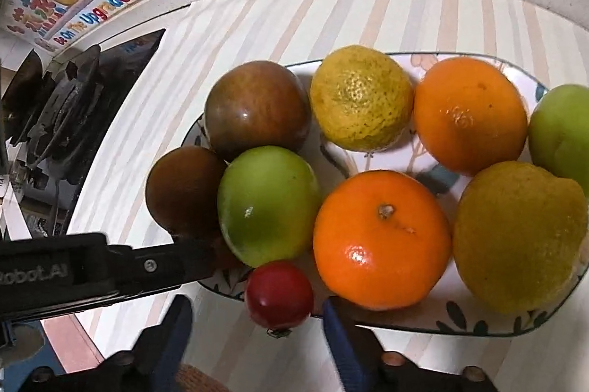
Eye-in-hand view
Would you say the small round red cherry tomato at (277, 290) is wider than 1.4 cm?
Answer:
Yes.
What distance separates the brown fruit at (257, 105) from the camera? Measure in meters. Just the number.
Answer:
0.14
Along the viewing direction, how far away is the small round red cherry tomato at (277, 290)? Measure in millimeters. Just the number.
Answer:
122
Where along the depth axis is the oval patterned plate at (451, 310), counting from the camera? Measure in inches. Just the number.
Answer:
4
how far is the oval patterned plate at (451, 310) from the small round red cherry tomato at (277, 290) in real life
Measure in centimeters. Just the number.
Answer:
8
